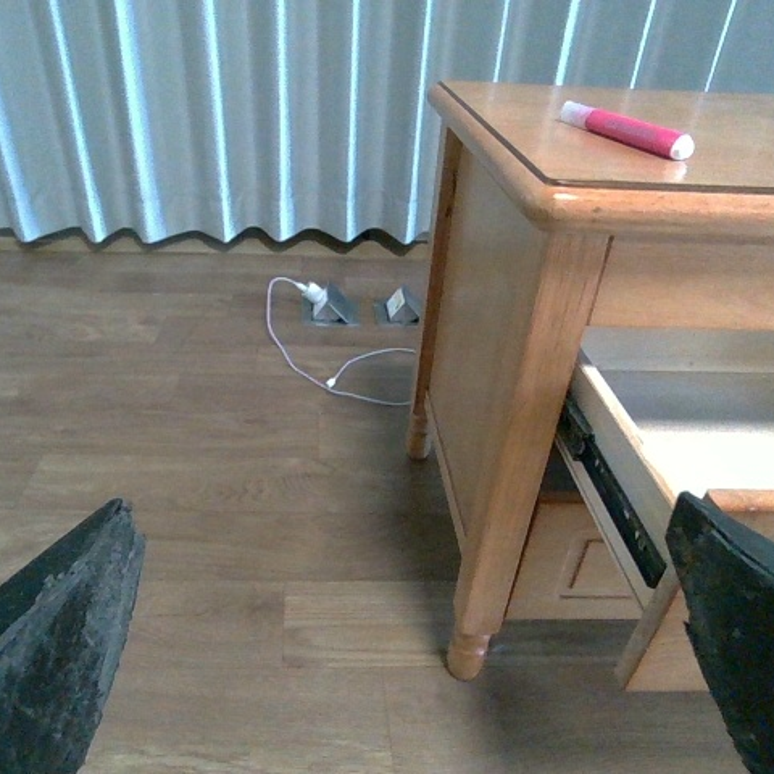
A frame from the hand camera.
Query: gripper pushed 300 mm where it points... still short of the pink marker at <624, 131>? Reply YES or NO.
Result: YES.
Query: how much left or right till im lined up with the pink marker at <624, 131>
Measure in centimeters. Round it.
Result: Probably 19 cm right.
